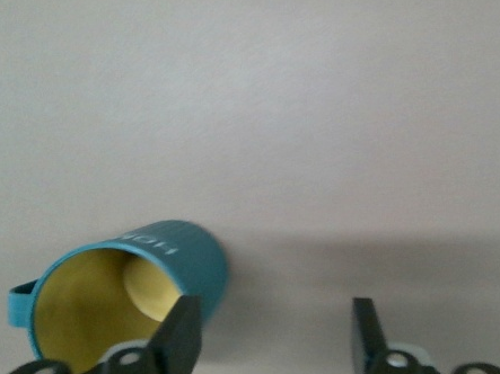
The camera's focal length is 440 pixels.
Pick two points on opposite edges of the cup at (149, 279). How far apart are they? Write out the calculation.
Physical size ≈ 11.8 cm
Edge pixels: (28, 332), (221, 249)
Size in pixels = √((221 − 28)² + (332 − 249)²) = 210 px
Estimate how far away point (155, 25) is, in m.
0.308
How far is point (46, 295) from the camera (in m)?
0.228
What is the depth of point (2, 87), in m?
0.314
